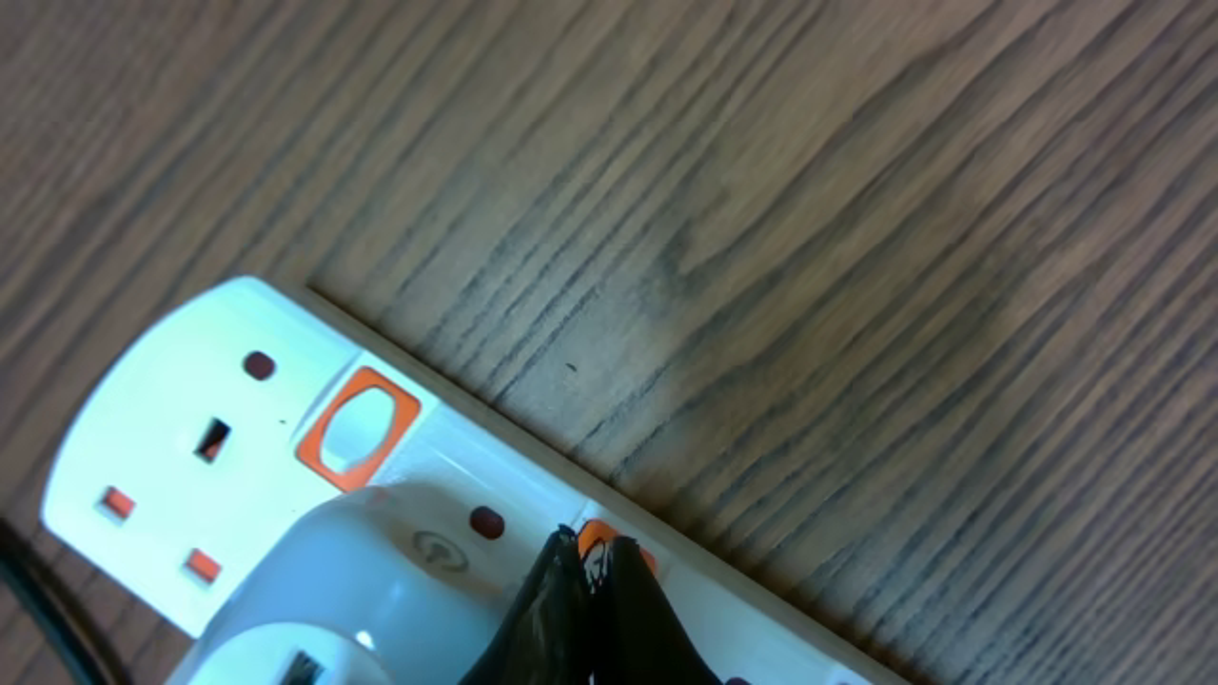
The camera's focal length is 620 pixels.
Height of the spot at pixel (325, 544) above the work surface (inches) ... 2
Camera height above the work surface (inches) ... 5
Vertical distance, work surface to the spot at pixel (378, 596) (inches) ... 2
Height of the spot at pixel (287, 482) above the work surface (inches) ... 1
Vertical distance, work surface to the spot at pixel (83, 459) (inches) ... 1
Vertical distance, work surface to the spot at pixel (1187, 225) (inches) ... 0
